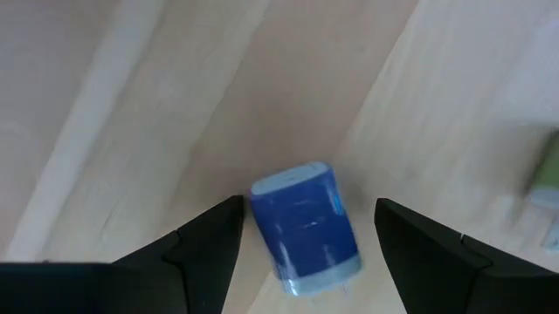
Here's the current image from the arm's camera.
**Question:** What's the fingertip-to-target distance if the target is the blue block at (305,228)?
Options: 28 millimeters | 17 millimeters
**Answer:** 28 millimeters

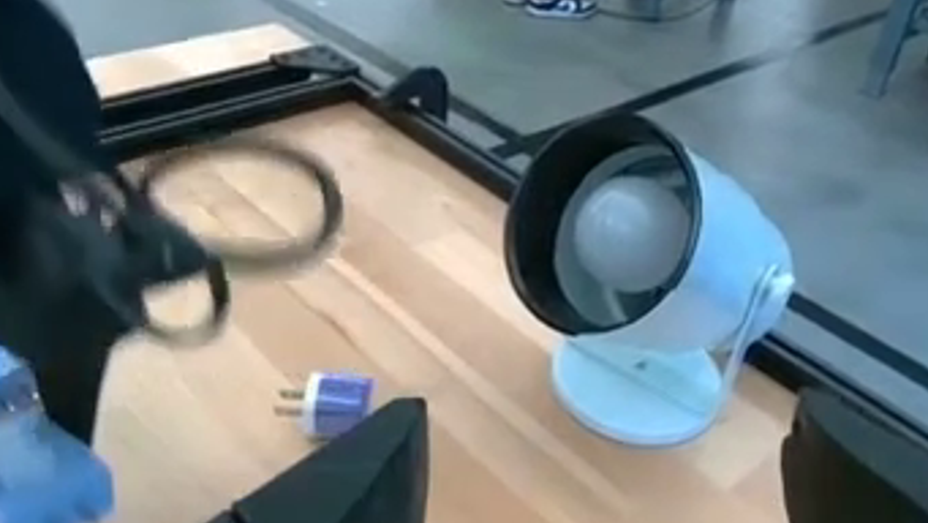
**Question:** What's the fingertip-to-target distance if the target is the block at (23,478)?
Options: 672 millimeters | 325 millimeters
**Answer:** 325 millimeters

